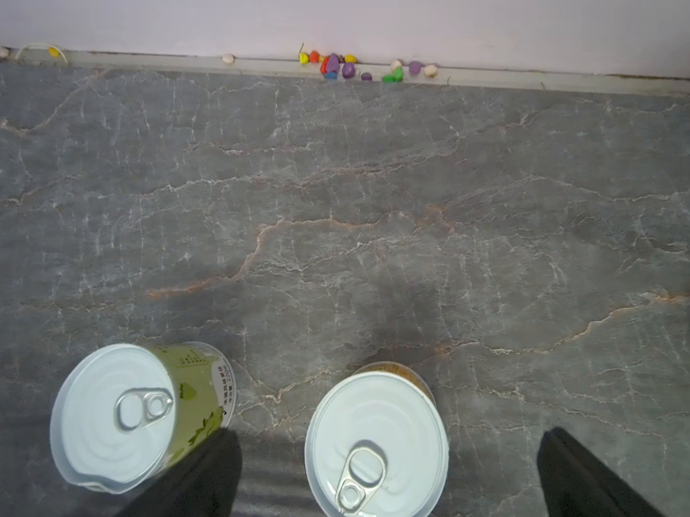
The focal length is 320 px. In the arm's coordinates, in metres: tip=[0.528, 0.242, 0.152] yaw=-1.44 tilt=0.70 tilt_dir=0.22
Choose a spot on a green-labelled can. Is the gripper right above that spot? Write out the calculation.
Green-labelled can: at (118, 414)
Spot straight below the gripper: (398, 405)
Gap right in the image ~ -0.156 m
Gap up in the image ~ -0.007 m
Image right, in the arm's axes = (cos(yaw), sin(yaw)) = (cos(-1.44), sin(-1.44)) = (0.130, -0.991)
Image up, in the arm's axes = (-sin(yaw), cos(yaw)) = (0.991, 0.130)
Move = gap right * image right + gap up * image up = -0.156 * (0.130, -0.991) + (-0.007) * (0.991, 0.130) = (-0.027, 0.154) m
New position = tip + move = (0.528, 0.242) + (-0.027, 0.154) = (0.501, 0.396) m
Length of the move = sqrt((-0.027)**2 + 0.154**2) = 0.156 m
Lined up (within 0.02 m)? 0.156 >= 0.02, so no
